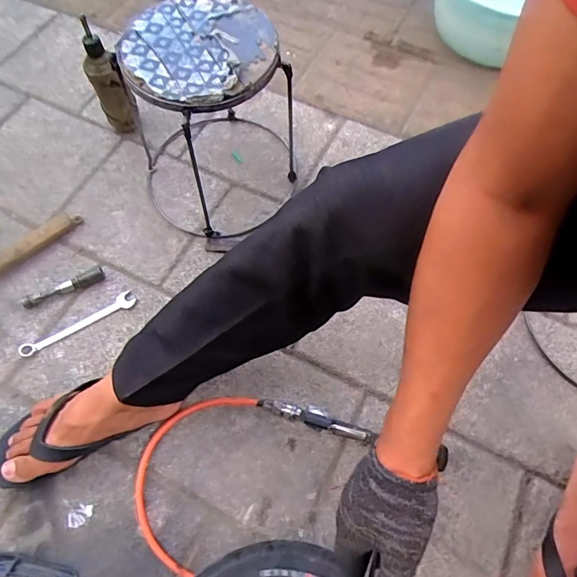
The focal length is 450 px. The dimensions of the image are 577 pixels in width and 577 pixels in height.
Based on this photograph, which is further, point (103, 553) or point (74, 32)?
point (74, 32)

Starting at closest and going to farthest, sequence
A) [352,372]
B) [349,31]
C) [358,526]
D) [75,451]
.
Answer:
[358,526] → [75,451] → [352,372] → [349,31]

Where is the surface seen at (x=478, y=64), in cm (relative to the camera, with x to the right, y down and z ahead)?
(42.3, -49.7, 99.8)

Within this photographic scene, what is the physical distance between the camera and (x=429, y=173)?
365 millimetres

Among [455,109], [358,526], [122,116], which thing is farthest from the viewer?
[455,109]

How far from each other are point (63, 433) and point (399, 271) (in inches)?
18.77

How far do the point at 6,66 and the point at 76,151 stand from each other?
0.277 m

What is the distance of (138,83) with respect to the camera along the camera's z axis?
22.71 inches

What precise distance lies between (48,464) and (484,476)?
595 millimetres

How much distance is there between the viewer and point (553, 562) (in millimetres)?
554

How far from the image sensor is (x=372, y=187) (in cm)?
36.7

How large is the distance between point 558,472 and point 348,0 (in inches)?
41.17

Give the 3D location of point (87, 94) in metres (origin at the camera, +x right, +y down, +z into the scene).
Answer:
(-0.409, -0.395, 0.913)

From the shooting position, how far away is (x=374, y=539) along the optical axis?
15.00 inches

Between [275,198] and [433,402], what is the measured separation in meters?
0.552

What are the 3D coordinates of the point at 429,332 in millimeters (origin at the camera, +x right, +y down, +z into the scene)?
(111, 35, 354)

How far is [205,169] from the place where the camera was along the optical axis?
857mm

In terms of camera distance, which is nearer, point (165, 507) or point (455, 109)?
point (165, 507)

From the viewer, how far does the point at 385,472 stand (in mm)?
388

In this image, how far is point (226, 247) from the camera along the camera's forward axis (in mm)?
781

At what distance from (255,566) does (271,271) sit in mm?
310

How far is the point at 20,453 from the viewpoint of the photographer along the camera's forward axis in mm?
601

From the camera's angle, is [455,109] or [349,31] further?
[349,31]
